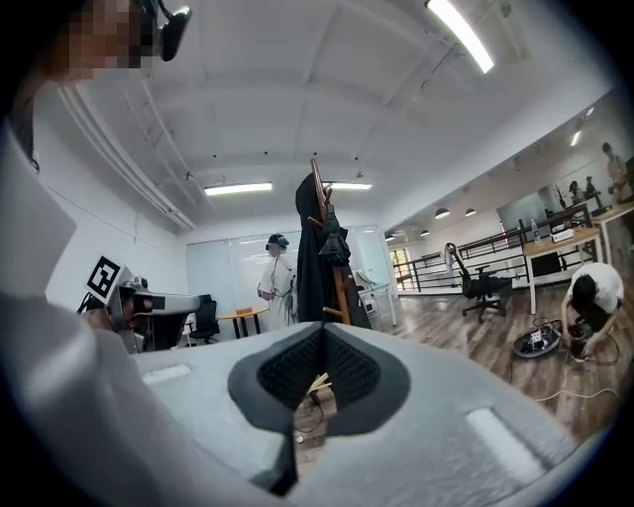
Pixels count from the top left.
- From where this photo was taken, how far away is the coat stand near (343, 288)?
- 0.62 meters
